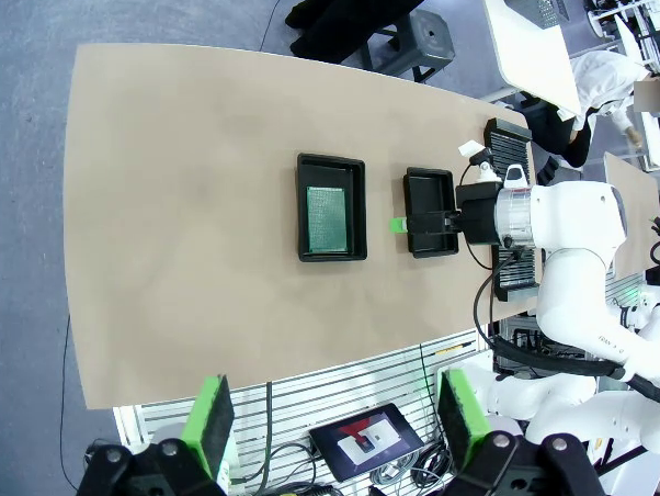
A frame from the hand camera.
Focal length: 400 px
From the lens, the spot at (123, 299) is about 0.546 m away.
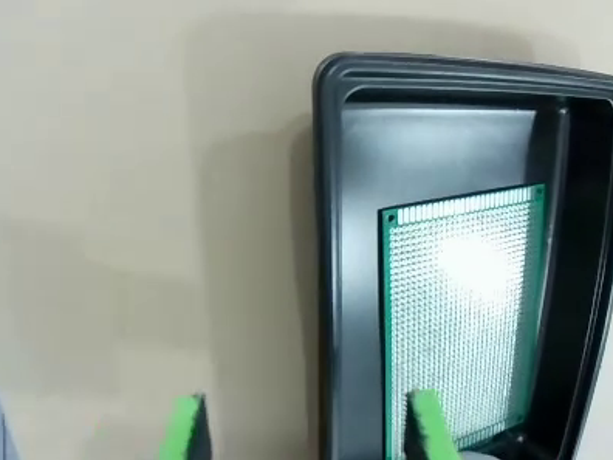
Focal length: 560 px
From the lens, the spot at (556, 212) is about 0.226 m away.
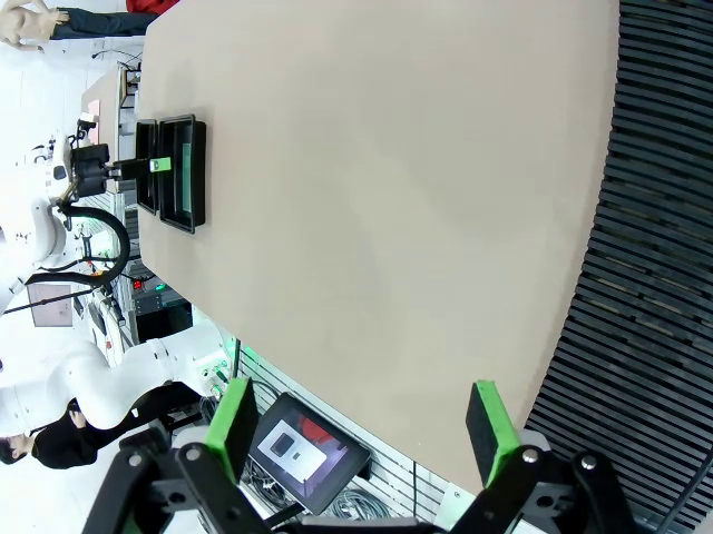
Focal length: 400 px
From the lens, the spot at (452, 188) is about 0.310 m away.
